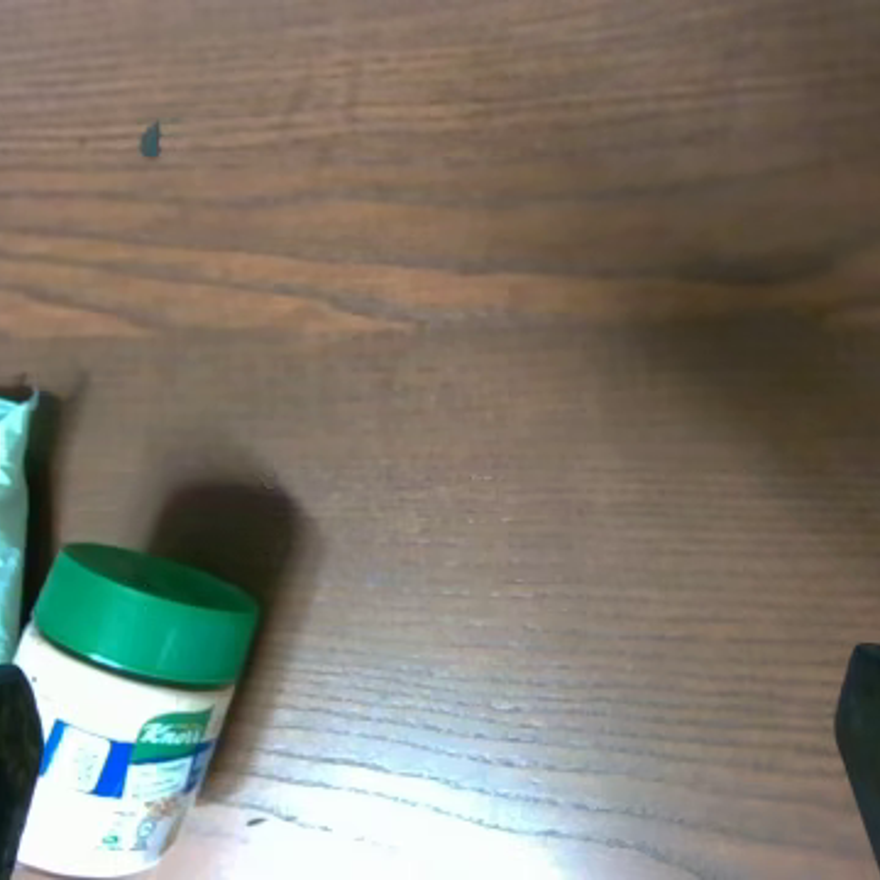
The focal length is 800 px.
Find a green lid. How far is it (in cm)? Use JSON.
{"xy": [133, 609], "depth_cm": 22.5}
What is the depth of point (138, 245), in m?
0.32
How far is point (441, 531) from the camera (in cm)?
27.5
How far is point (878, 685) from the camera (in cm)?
8.7
